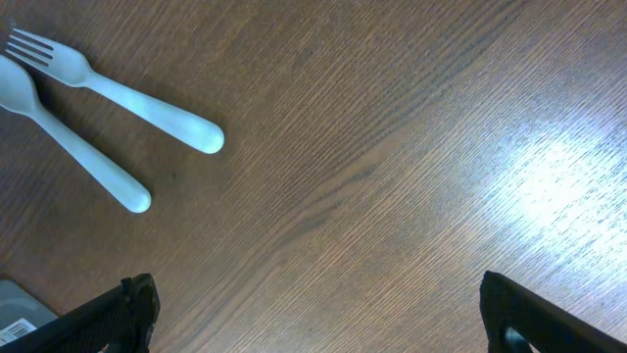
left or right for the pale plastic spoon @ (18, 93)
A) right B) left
B) left
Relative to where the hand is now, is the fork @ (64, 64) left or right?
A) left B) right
A) left
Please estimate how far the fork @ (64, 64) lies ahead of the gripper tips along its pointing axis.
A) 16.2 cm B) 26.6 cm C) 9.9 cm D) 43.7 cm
A) 16.2 cm
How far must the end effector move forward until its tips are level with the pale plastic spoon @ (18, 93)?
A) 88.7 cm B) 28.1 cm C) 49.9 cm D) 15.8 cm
D) 15.8 cm
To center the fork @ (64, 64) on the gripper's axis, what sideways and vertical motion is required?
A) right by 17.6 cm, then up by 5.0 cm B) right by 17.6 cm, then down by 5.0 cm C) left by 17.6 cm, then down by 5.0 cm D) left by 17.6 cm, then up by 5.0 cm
D) left by 17.6 cm, then up by 5.0 cm
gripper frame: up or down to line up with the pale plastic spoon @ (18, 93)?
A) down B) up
B) up
